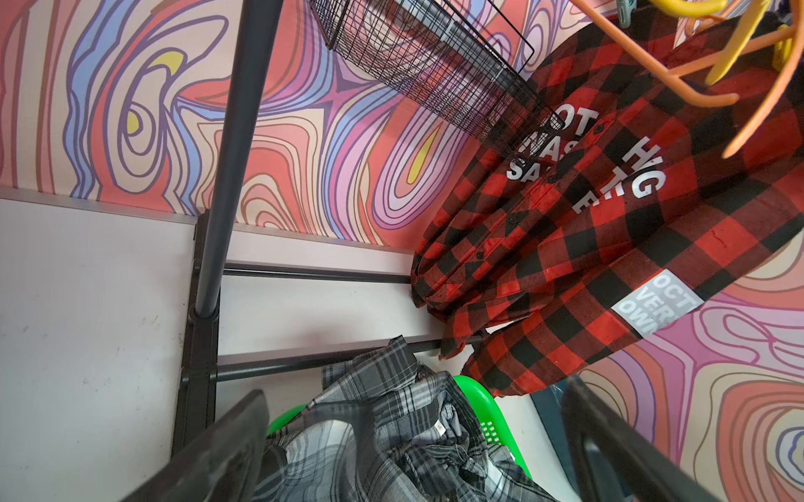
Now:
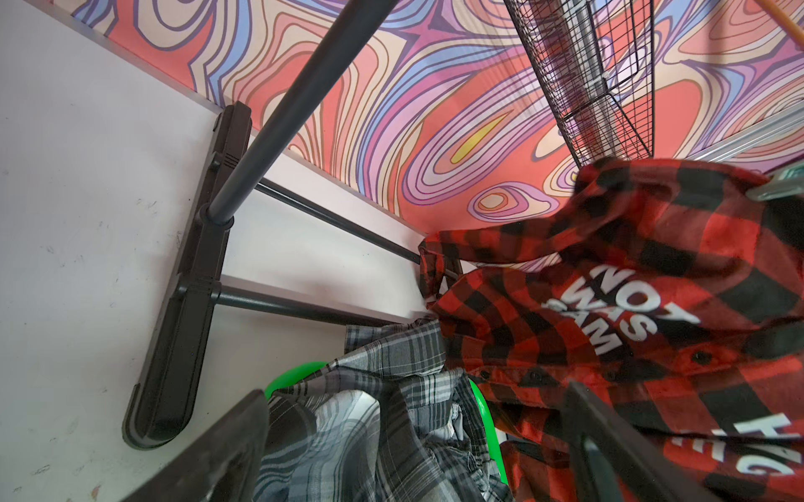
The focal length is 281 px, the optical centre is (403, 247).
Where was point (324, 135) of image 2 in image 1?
[288, 205]
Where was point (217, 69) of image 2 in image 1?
[185, 190]
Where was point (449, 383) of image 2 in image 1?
[427, 389]
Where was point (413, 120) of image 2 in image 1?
[358, 163]
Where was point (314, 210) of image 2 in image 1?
[291, 273]
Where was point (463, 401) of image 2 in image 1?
[455, 400]
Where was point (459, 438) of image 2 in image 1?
[456, 435]
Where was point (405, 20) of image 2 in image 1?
[316, 95]
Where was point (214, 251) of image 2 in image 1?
[206, 340]
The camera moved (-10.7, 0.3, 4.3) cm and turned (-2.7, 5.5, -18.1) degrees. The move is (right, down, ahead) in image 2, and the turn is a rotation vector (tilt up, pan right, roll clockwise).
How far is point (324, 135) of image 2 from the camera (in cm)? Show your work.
Same point in image 1: (288, 205)
Lens distortion: small
With the camera's turn undone = (288, 205) rotated by (2.7, -5.5, 18.1) degrees = (276, 149)
Shift in x = 276 − 324 = -48 px
Pixels from centre = 276 − 403 = -127 px
Depth = (focal length × move right − pixels from centre × move ahead) / shift = (281 × (-10.7) − (-127) × 4.3) / (-48) = (-3006.7 − (-546.1)) / (-48) = -2460.6 / (-48) = 51.3 cm
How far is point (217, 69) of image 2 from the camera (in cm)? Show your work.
Same point in image 1: (185, 190)
Lens distortion: small, but non-square pixels can throw off triangulation
Depth by eye ≈ 40.2 cm
